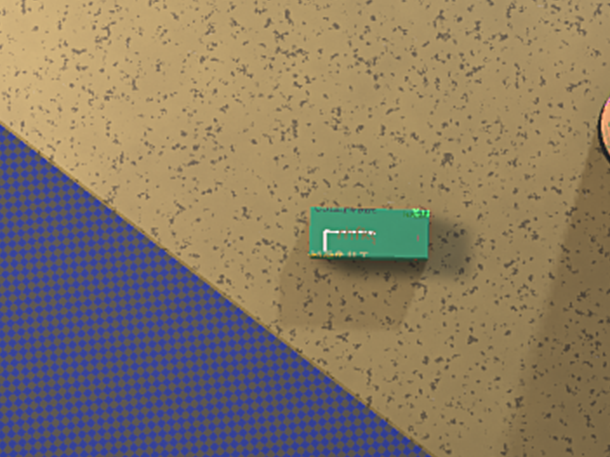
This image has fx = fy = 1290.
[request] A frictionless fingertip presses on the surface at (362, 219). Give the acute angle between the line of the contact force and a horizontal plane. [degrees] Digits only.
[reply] 90
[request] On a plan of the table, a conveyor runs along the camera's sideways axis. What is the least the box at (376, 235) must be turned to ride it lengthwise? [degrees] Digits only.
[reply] 2
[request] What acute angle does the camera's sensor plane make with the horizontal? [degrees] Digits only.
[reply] 7
